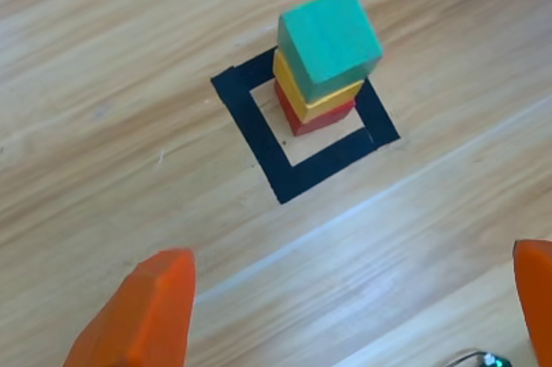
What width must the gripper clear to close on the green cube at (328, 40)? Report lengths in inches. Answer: 1.8
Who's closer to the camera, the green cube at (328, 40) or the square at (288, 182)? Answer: green cube
